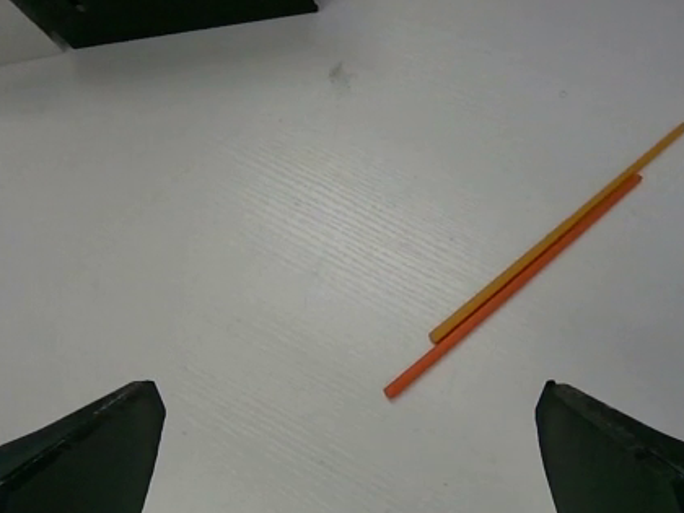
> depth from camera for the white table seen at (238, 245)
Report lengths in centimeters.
40.2 cm
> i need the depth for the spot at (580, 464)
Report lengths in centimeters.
11.7 cm
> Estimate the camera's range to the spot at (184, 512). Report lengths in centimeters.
35.6 cm
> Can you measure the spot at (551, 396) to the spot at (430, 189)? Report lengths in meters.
0.257 m
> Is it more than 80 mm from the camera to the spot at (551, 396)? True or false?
true
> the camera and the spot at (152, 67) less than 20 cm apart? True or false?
false
